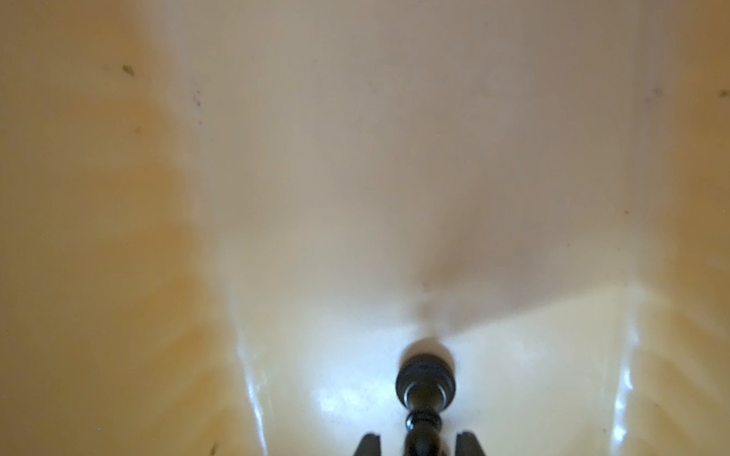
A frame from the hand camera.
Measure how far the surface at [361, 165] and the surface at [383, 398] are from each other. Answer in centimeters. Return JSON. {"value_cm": 7.5}
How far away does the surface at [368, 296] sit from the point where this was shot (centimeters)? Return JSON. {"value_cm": 11.9}
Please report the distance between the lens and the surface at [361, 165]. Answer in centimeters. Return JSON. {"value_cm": 11.0}
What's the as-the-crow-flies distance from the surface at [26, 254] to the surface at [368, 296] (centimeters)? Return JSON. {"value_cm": 7.8}
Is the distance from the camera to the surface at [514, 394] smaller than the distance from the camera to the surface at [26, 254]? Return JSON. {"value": false}
